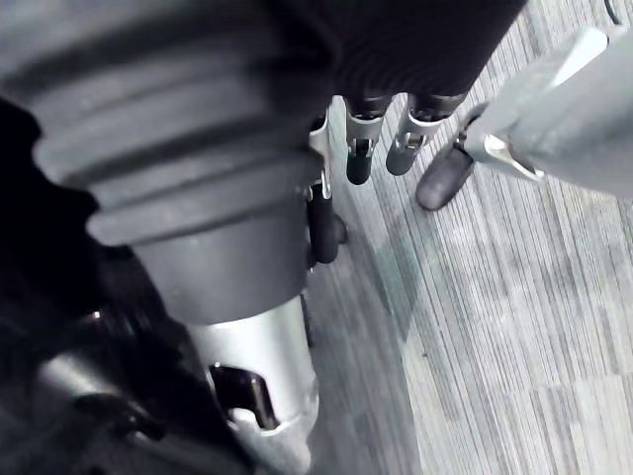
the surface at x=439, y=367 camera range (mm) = 595
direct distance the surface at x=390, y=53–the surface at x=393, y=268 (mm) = 554
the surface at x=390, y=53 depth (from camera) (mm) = 74
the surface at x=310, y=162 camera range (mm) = 59
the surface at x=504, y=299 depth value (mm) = 555
